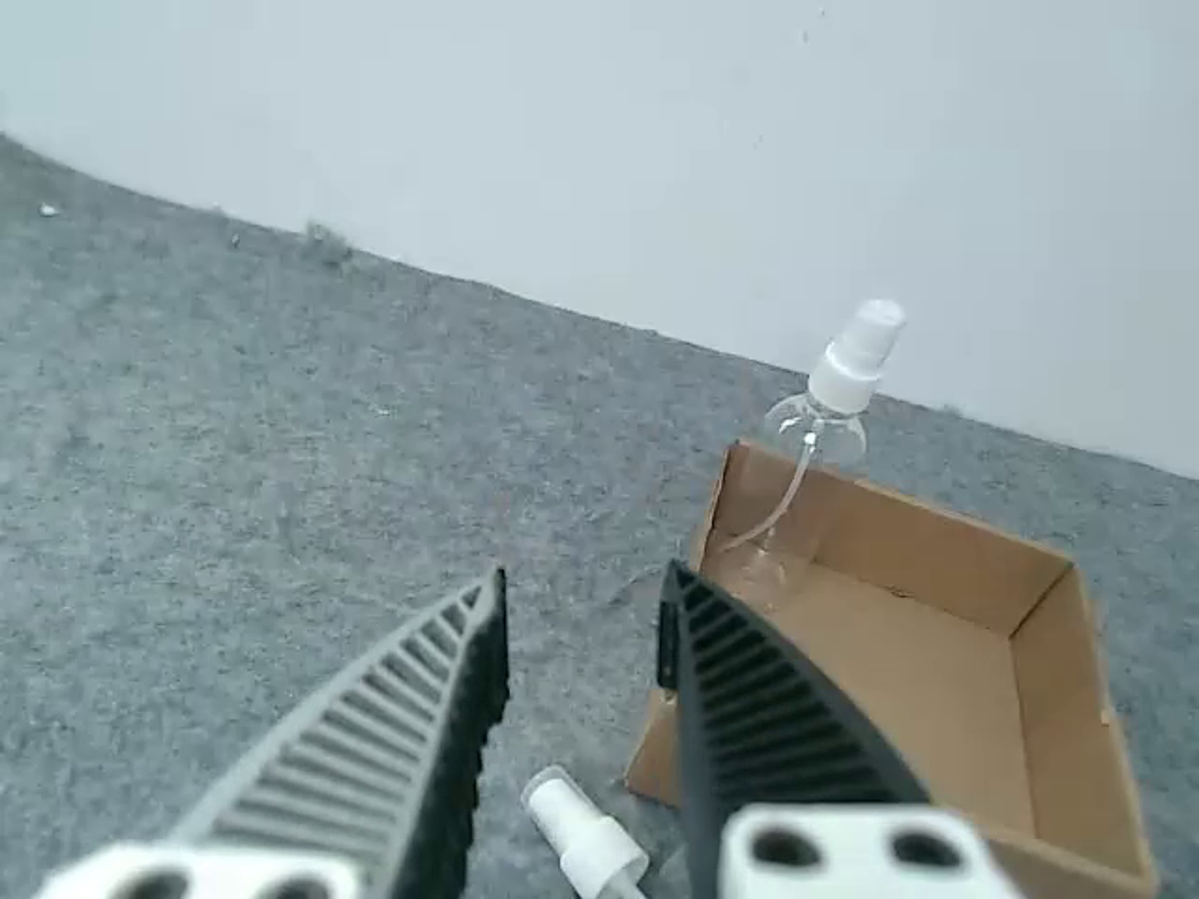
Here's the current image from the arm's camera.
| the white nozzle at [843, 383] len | 0.049 metres |
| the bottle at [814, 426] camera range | 0.364 metres |
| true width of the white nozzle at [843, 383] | 0.020 metres |
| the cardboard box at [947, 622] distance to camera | 0.435 metres |
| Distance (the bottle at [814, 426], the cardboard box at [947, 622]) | 0.149 metres |
